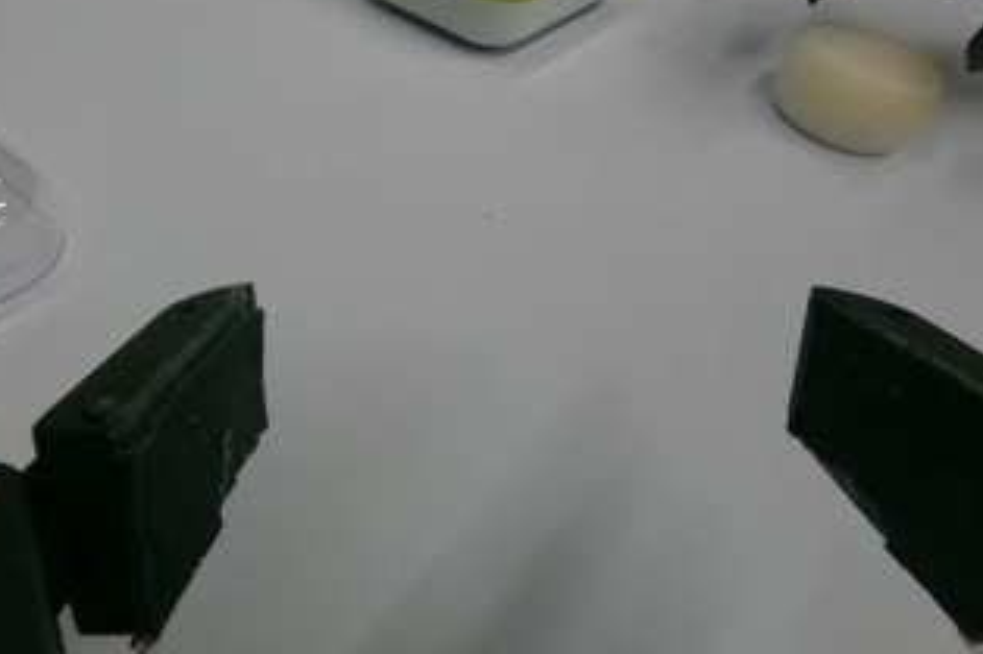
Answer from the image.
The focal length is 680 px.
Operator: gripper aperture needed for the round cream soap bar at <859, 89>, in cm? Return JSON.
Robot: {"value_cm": 7}
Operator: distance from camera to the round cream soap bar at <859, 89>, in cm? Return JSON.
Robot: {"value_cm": 29}
